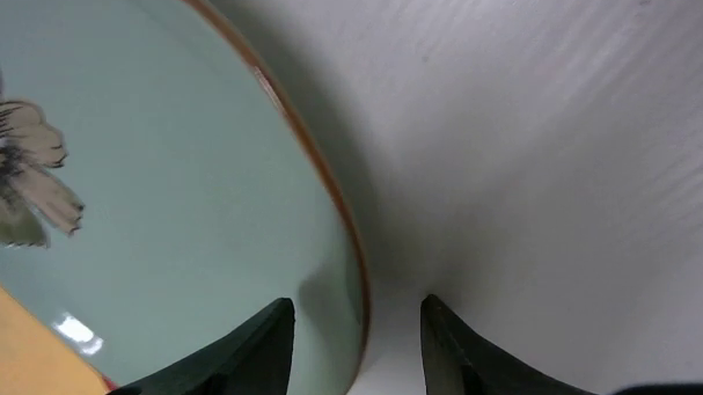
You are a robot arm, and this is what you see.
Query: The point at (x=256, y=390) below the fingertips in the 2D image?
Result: Yes.
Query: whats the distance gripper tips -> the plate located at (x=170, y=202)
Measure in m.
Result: Around 0.076 m.
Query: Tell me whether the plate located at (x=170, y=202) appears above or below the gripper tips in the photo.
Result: Above.
